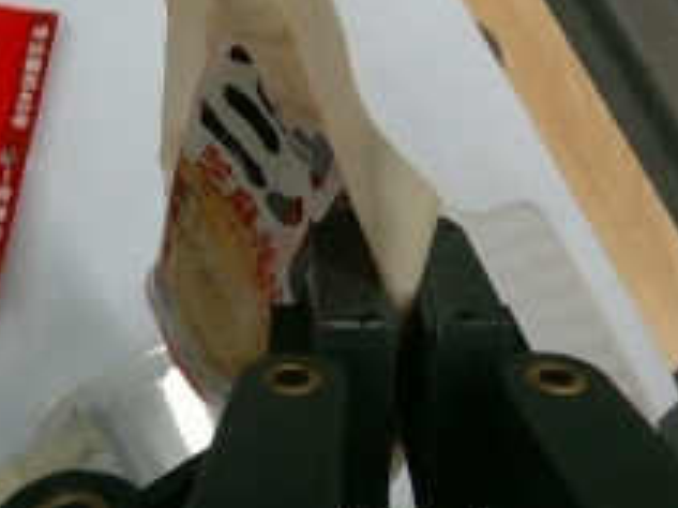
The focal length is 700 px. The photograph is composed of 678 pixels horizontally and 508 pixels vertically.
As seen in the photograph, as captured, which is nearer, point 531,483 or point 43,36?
point 531,483

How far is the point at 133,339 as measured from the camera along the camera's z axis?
318 mm

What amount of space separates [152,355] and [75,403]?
0.126 ft

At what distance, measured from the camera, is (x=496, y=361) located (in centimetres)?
7.7

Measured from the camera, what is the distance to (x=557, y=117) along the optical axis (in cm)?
47.7

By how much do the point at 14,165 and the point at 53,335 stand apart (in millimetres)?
78

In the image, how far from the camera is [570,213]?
435 millimetres

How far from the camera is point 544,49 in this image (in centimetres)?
48.9

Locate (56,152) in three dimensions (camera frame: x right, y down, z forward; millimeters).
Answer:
(-134, -48, 324)

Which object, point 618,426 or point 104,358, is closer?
point 618,426

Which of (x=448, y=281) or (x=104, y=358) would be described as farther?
(x=104, y=358)

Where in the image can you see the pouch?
(249, 181)

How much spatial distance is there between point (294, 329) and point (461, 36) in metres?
0.39

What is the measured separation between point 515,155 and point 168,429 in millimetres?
258

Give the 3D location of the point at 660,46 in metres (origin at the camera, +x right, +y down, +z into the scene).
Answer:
(0.657, -0.426, 1.423)

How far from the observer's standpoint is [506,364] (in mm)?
73

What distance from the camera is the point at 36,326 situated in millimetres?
303

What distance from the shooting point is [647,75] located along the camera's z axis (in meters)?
1.39
